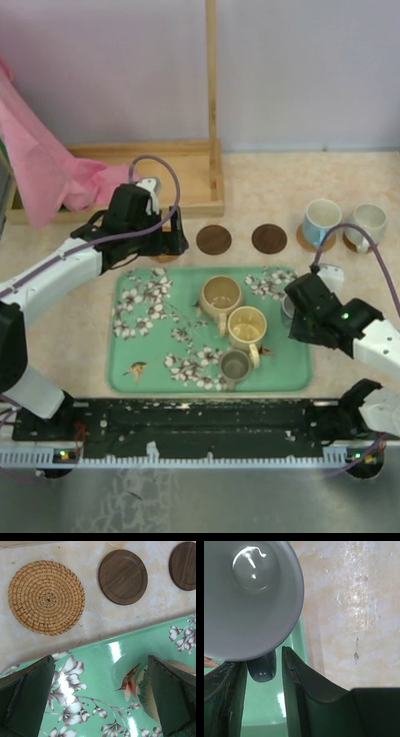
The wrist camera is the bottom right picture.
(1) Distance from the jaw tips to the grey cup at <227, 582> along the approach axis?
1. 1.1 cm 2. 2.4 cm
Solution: 2. 2.4 cm
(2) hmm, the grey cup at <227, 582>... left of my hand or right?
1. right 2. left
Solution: 2. left
